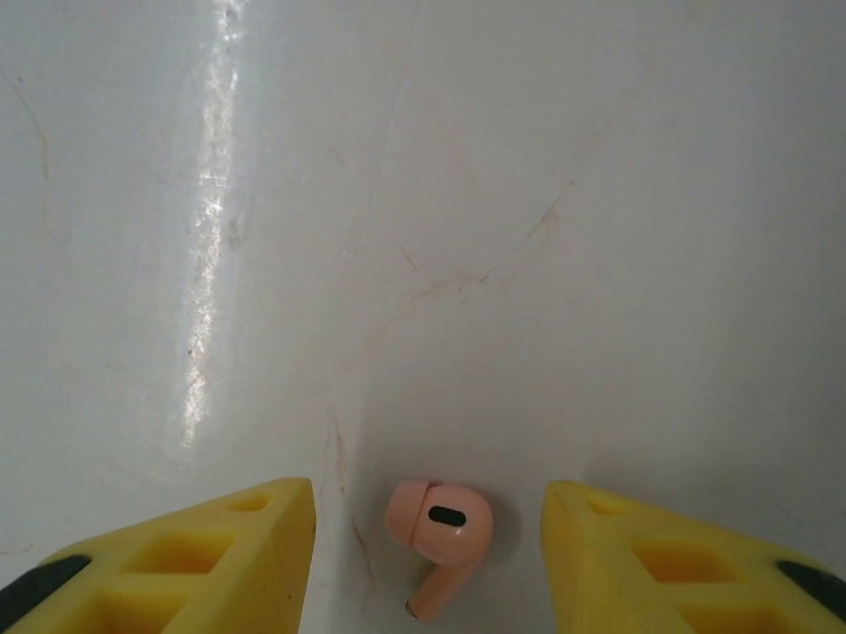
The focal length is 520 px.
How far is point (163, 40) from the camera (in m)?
0.106
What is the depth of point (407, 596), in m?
0.115
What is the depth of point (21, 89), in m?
0.110
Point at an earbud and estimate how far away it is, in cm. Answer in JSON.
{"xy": [444, 521], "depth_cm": 10.0}
